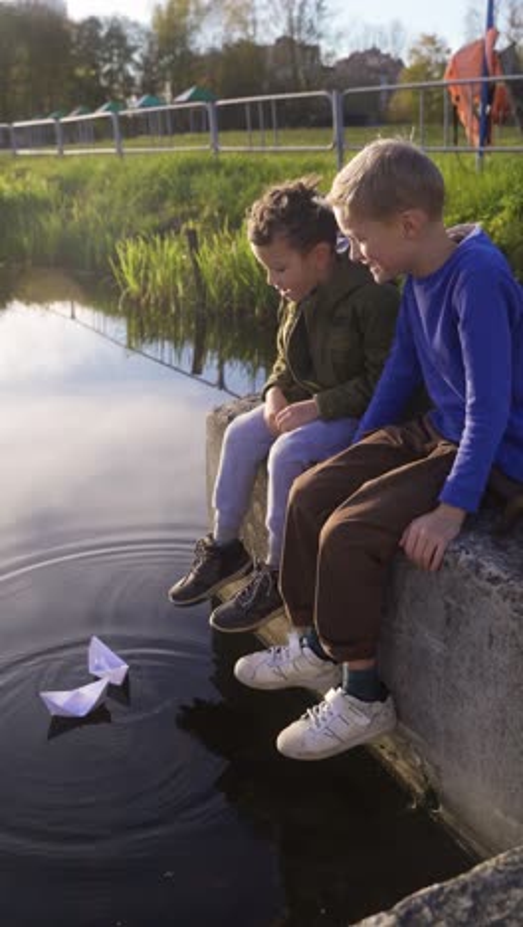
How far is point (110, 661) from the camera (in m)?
2.61
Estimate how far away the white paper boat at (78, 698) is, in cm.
246.5
